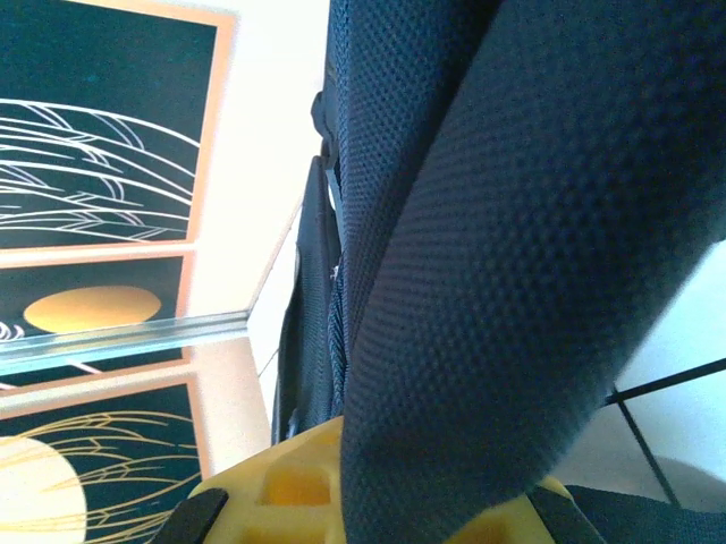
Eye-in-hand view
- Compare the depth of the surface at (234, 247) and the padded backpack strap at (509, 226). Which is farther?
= surface at (234, 247)
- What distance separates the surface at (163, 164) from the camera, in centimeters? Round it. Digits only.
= 45
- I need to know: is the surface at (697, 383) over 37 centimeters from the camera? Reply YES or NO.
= NO.
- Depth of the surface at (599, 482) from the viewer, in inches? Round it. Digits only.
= 9
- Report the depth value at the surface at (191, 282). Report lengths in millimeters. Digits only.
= 681
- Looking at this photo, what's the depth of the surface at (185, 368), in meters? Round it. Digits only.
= 0.78
